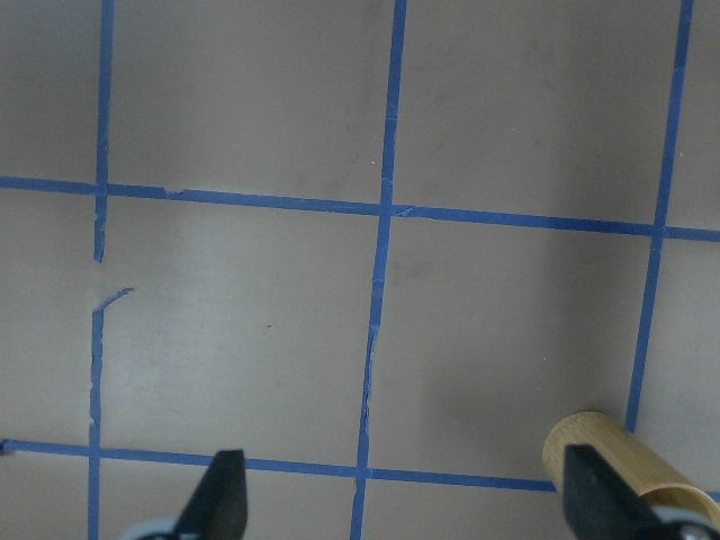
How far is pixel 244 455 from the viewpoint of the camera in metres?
0.48

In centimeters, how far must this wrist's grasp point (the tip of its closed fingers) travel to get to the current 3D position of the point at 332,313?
30.6

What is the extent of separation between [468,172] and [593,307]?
16.3 centimetres

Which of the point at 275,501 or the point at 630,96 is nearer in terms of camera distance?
the point at 630,96

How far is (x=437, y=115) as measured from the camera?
0.44 meters

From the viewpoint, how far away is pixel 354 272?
459 mm

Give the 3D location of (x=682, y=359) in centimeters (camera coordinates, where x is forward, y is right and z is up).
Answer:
(46.6, 28.6, -8.0)

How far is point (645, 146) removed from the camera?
0.45 meters

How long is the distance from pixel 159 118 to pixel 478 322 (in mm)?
327

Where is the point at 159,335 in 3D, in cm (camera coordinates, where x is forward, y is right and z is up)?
(46.6, -18.1, -5.8)

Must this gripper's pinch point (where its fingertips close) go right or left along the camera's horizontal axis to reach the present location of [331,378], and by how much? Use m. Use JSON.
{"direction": "left", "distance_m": 0.040}

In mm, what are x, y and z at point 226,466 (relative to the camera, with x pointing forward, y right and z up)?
(134, -35, -50)

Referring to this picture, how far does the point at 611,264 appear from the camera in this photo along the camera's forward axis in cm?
45.7

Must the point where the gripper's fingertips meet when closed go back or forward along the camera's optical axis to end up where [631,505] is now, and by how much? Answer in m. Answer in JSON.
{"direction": "back", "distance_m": 0.048}

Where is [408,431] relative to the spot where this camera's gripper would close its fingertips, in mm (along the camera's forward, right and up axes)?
(315, 30, -89)

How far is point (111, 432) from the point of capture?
0.48 metres

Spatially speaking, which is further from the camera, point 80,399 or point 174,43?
point 80,399

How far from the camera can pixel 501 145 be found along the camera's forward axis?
44.6cm

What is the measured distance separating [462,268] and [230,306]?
0.681 ft

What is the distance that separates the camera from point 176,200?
45.3cm

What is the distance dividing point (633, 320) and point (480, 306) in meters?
0.14

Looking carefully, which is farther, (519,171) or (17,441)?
(17,441)

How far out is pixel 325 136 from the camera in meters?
0.45

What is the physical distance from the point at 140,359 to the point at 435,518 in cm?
30.6

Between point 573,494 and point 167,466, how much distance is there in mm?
431
